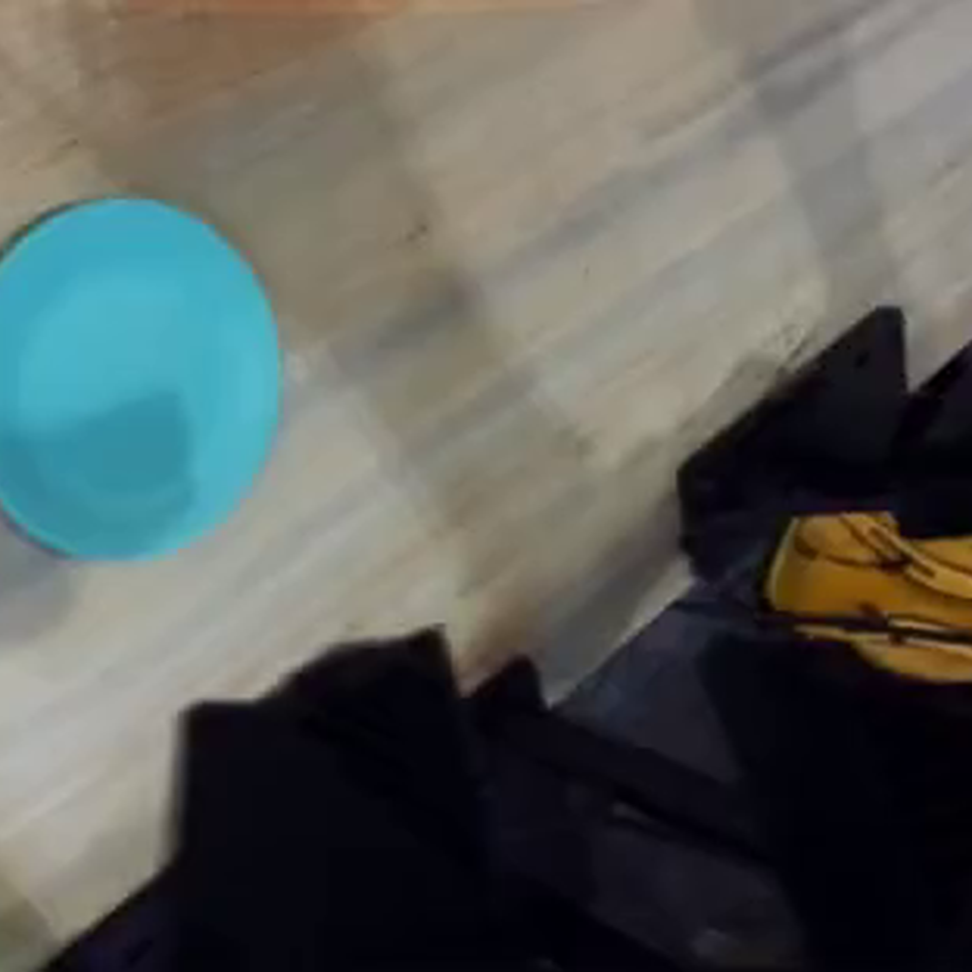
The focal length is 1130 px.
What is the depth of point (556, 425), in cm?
50.8
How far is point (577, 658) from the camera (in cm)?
55.7
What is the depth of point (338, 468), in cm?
43.8
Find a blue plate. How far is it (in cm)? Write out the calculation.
Position in the image: (123, 328)
Endpoints: (119, 200), (119, 556)
Size in the image = 556 − 200 = 356 px
Real size ≈ 11.3 cm
Distance from the camera = focal length × real size ÷ size in the image = 1130 × 11.3 ÷ 356 = 35.9 cm
